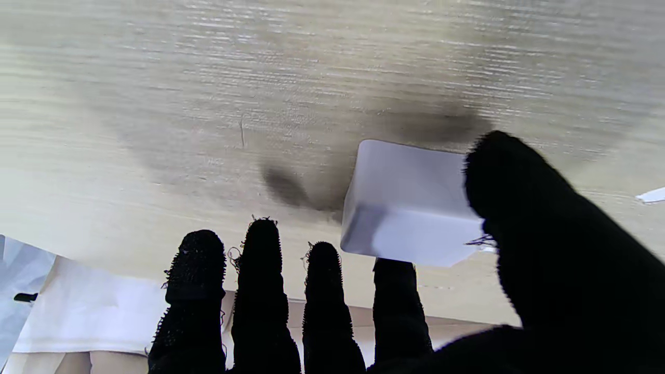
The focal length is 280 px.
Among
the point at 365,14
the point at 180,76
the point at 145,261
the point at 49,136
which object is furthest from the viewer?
the point at 145,261

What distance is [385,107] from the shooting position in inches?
3.84

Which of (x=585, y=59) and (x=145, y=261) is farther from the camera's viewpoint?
(x=145, y=261)

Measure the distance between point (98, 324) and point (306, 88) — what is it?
2.315ft

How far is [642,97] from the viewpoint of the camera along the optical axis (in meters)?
0.081

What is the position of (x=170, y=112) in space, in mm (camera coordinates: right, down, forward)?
(-63, -30, 113)

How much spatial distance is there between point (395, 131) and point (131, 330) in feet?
2.270

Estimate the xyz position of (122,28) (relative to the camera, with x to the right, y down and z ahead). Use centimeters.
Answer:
(-6.1, -4.7, 8.3)

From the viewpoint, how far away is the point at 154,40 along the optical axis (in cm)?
8.5

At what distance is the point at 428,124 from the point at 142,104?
4.32 inches

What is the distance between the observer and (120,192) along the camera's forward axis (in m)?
0.189

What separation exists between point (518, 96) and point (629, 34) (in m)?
0.026

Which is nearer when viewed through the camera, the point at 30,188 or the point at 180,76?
the point at 180,76

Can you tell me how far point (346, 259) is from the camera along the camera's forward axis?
0.263 meters

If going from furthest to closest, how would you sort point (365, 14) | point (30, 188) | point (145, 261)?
1. point (145, 261)
2. point (30, 188)
3. point (365, 14)

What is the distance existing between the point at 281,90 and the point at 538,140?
9.3cm

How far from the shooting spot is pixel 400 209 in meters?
0.102

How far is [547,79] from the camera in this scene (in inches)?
3.18

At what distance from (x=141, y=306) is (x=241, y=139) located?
63.5 centimetres

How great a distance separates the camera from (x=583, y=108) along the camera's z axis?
88 millimetres

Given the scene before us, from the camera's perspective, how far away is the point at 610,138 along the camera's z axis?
3.80 inches

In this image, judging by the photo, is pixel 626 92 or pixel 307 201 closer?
pixel 626 92

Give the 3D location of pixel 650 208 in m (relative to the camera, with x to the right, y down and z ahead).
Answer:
(0.151, 0.010, 0.130)
